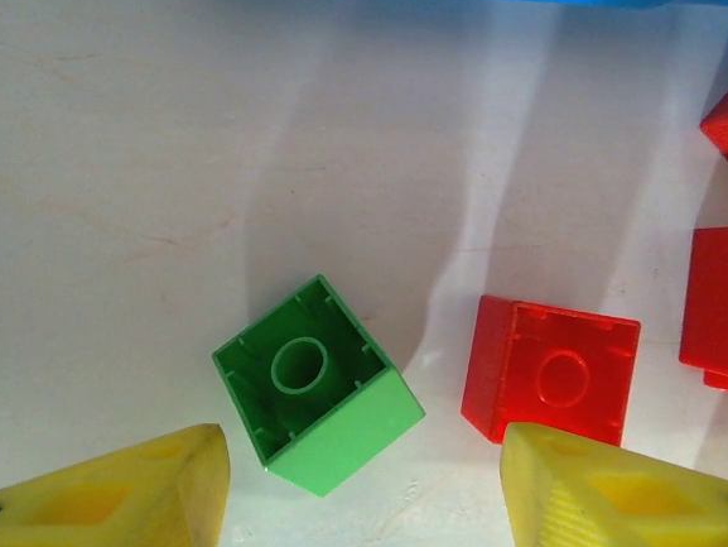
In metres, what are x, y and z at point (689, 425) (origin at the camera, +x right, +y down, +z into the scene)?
(0.093, 0.043, 0.143)

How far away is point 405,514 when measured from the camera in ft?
0.431

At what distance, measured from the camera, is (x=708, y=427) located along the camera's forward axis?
0.144m

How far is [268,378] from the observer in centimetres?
11.5

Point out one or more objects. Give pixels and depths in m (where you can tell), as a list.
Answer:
- red brick (551, 372): 0.115 m
- counter (128, 153): 0.117 m
- green brick (317, 384)

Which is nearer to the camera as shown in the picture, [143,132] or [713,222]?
[143,132]

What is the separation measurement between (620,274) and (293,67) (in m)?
0.104

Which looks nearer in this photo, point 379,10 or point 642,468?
point 642,468

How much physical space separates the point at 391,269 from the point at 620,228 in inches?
2.57

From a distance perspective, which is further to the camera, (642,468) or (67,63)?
(67,63)

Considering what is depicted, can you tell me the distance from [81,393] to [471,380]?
9.6 centimetres

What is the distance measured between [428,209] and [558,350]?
46 millimetres

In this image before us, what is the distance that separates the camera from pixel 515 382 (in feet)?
0.377

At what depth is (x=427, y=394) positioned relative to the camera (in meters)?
0.131

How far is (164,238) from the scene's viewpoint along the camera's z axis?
0.119m

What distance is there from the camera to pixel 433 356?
0.131 m

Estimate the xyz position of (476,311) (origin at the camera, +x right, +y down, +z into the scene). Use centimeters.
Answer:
(3.0, 1.0, 13.2)

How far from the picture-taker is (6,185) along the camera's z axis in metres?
0.113
